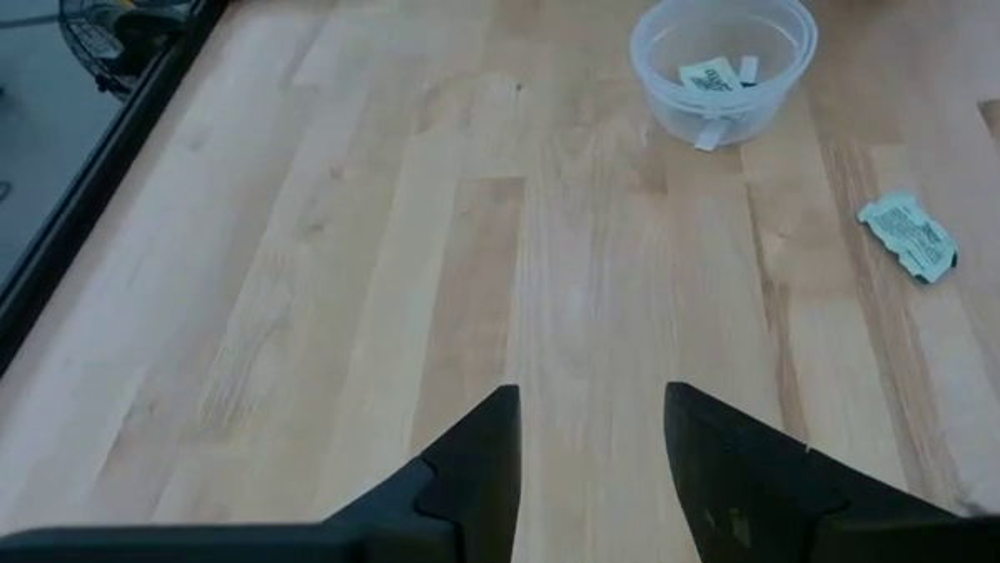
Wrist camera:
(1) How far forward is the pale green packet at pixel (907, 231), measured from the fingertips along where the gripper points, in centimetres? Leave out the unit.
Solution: 19.0
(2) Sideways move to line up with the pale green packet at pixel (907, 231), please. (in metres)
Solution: 0.188 to the right
